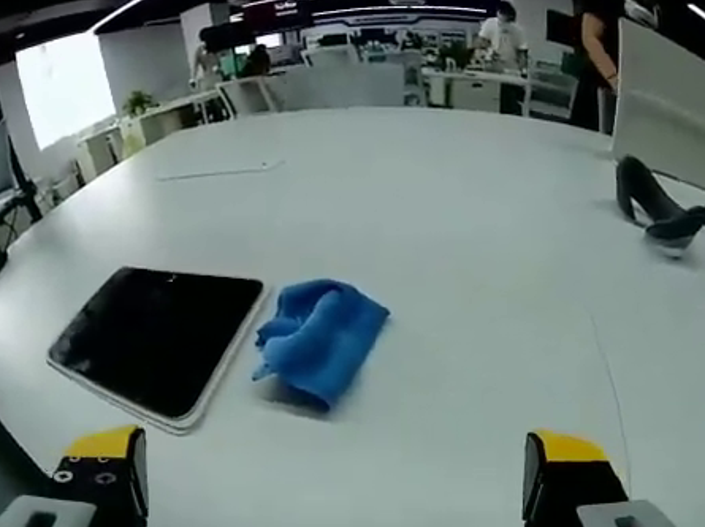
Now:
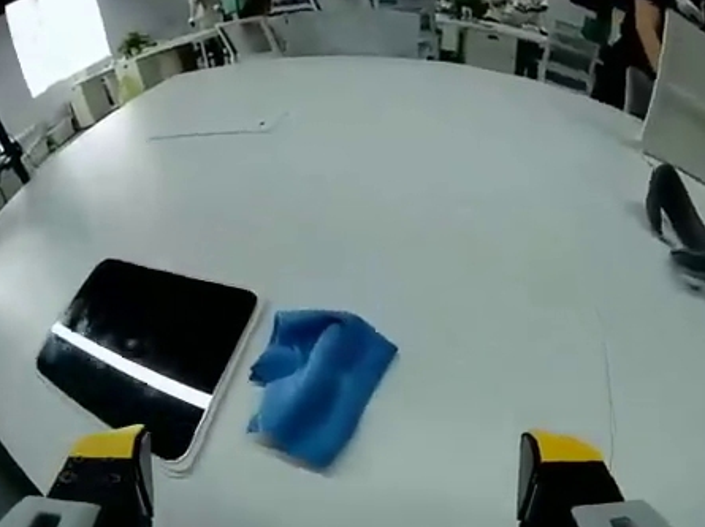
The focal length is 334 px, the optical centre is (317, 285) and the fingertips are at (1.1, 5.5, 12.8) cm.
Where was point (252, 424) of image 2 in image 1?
[257, 374]
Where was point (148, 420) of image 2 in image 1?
[152, 389]
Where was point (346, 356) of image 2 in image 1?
[342, 316]
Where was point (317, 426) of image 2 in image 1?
[318, 369]
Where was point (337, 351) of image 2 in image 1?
[335, 309]
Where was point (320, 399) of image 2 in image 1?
[320, 347]
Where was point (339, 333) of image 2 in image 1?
[337, 296]
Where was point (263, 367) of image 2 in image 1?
[268, 331]
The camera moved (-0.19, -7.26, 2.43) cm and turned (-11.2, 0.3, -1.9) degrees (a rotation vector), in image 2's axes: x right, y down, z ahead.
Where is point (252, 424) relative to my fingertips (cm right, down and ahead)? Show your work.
In image 1: (257, 374)
Lens distortion: small
Corrected for the turn = (257, 374) rotated by (11.2, -0.3, 1.9) degrees = (255, 305)
Disparity in y = 305 - 424 = -119 px
Pixels from centre = 305 - 285 = 20 px
Depth = (focal length · move down - pixels from centre · move ahead) / disparity = (334 · (-7.26) - 20 · 2.43) / (-119) = (-2424.84 - 48.6) / (-119) = -2473.44 / (-119) = 20.8 cm
Right of the camera ≈ -4.4 cm
Down from the camera ≈ 9.4 cm
Offset = (right, down, depth) - fingertips = (-4.4, 9.4, 20.8) - (1.1, 5.5, 12.8) = (-5.5, 3.9, 8.0) cm
Between the fingers? no
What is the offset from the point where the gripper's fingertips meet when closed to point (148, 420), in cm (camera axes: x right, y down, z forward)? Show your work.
In image 1: (152, 389)
Lens distortion: too large to triangulate
Depth by eye ≈ 21.5 cm
Right of the camera ≈ -12.9 cm
Down from the camera ≈ 10.3 cm
Offset = (right, down, depth) - fingertips = (-12.9, 10.3, 21.5) - (1.1, 5.5, 12.8) = (-14.0, 4.8, 8.7) cm
Between the fingers? no
